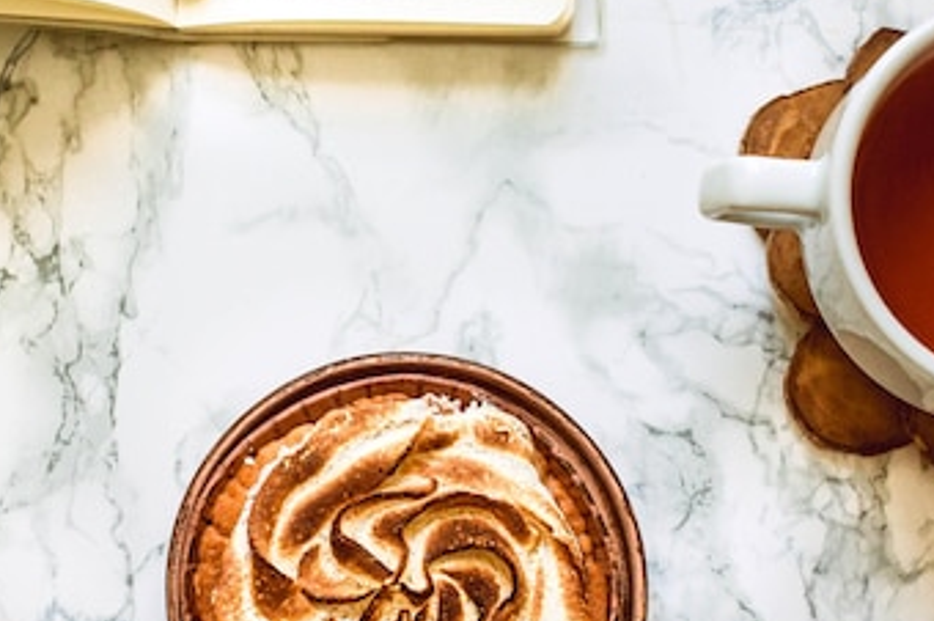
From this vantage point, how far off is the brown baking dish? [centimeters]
73.8

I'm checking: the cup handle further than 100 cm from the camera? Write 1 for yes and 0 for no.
0

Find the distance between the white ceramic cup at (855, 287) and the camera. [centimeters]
69.6

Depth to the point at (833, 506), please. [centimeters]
76.9

